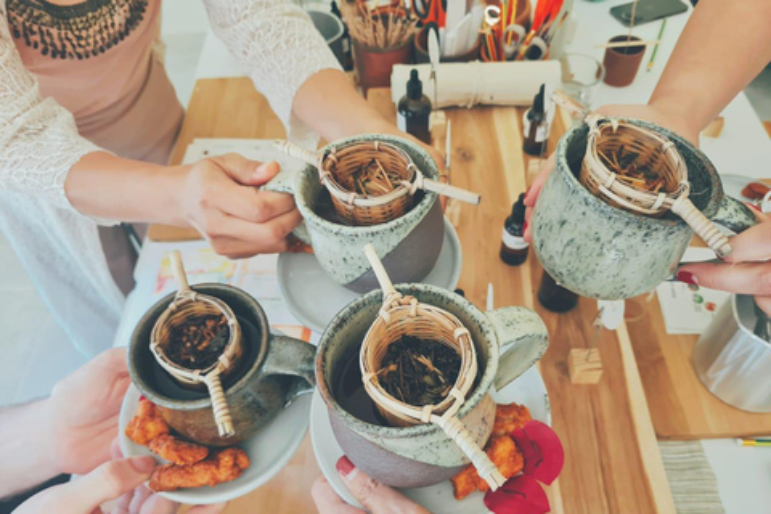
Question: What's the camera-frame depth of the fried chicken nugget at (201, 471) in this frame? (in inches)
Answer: roughly 18.9 inches

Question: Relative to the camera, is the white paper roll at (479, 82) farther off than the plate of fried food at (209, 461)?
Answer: yes

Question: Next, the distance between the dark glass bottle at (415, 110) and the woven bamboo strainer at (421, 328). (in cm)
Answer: roughly 43.6 centimetres

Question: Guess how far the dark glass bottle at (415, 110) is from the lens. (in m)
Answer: roughly 0.805 metres

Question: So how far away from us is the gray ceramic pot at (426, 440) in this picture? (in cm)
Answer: roughly 38.1 centimetres

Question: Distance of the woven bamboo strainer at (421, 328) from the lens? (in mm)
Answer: roughly 430 millimetres

